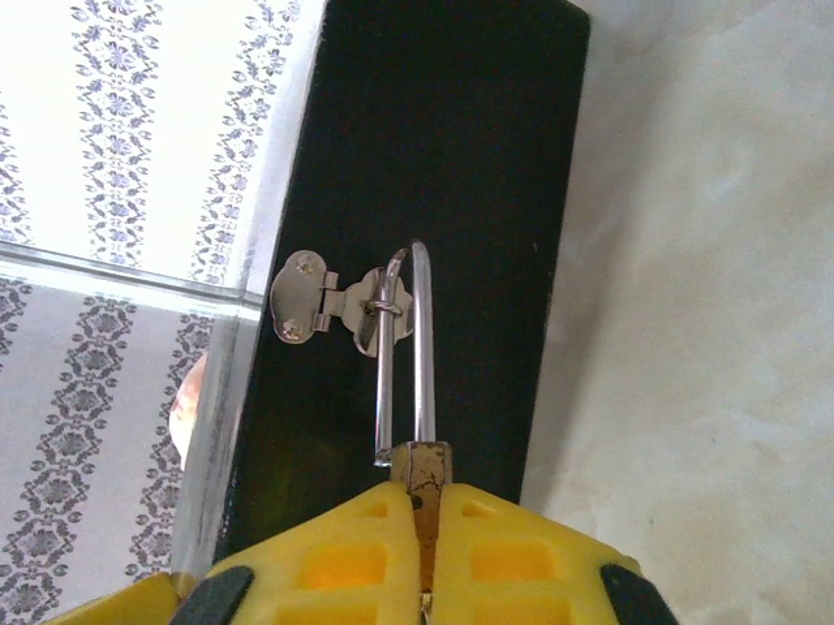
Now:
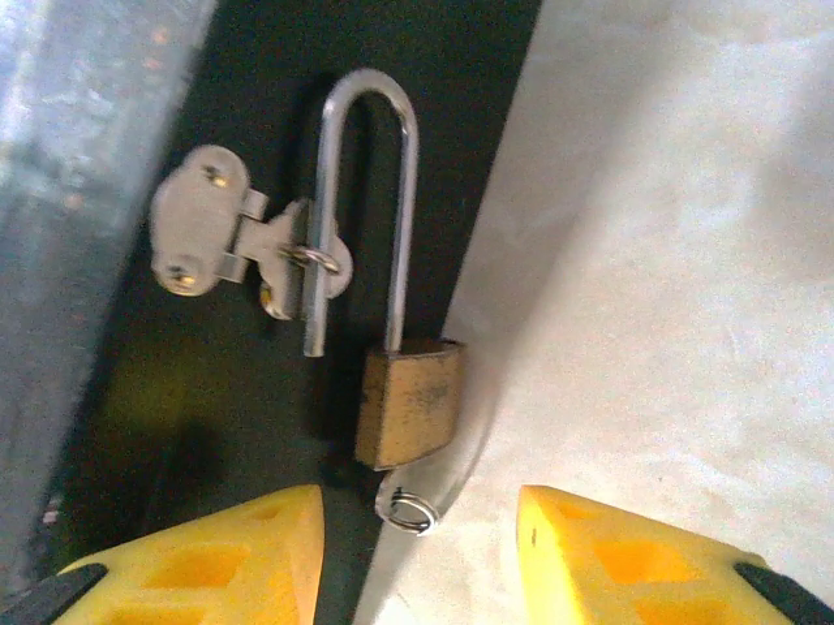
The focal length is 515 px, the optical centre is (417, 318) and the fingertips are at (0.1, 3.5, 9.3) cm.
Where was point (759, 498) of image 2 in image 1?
[805, 442]
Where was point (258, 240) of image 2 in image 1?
[338, 302]
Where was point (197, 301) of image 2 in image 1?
[304, 343]
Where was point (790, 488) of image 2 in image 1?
[831, 425]
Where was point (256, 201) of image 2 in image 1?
[332, 278]
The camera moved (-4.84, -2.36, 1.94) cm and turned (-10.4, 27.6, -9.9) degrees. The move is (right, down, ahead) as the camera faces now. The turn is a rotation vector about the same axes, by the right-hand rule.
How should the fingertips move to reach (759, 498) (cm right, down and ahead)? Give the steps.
In image 1: (805, 442)
Lens distortion: small
Without the rotation = (805, 442) rotated by (10.4, -27.6, 9.9) degrees = (484, 364)
Shift in x = 484 - 759 = -275 px
Pixels from centre = 484 - 417 = 67 px
Depth = (focal length × move right - pixels from centre × move ahead) / shift = (515 × (-4.84) - 67 × 1.94) / (-275) = (-2492.6 - 129.98) / (-275) = -2622.58 / (-275) = 9.5 cm
Right of the camera = (x - centre x) × depth / focal length = (759 - 417) × 9.5 / 515 = 6.3 cm
Down from the camera = (y - centre y) × depth / focal length = (498 - 318) × 9.5 / 515 = 3.3 cm
Offset = (right, down, depth) - fingertips = (6.3, 3.3, 9.5) - (0.1, 3.5, 9.3) = (6.2, -0.2, 0.2) cm
Would closing now pinch that exact spot? no
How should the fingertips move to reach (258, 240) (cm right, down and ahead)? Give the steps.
In image 1: (338, 302)
Lens distortion: small
Without the rotation = (338, 302) rotated by (10.4, -27.6, 9.9) degrees = (47, 148)
Shift in x = 47 - 258 = -211 px
Pixels from centre = 47 - 417 = -370 px
Depth = (focal length × move right - pixels from centre × move ahead) / shift = (515 × (-4.84) - (-370) × 1.94) / (-211) = (-2492.6 - (-717.8)) / (-211) = -1774.8 / (-211) = 8.4 cm
Right of the camera = (x - centre x) × depth / focal length = (258 - 417) × 8.4 / 515 = -2.6 cm
Down from the camera = (y - centre y) × depth / focal length = (240 - 318) × 8.4 / 515 = -1.3 cm
Offset = (right, down, depth) - fingertips = (-2.6, -1.3, 8.4) - (0.1, 3.5, 9.3) = (-2.7, -4.8, -0.9) cm
Would closing now pinch that exact spot? no
